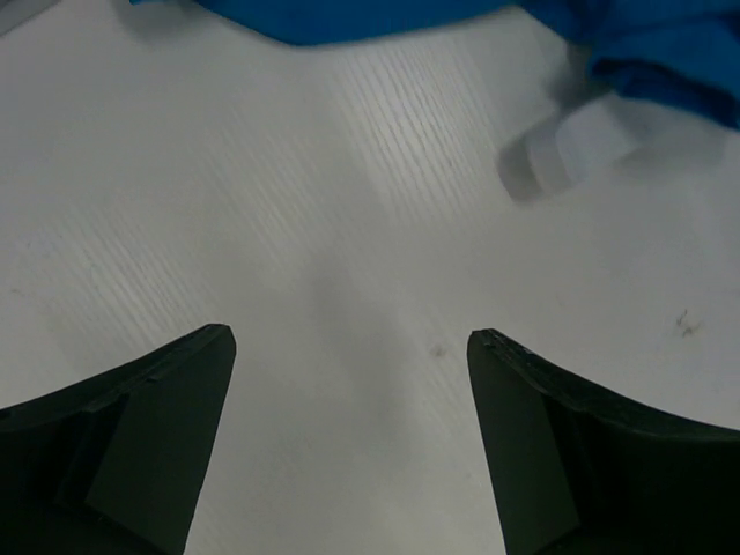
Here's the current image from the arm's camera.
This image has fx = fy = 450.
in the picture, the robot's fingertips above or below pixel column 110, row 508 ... Above
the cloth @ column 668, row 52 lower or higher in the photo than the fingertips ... Higher
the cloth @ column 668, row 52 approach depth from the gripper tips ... 4 inches
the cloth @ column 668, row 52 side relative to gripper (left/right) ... Right
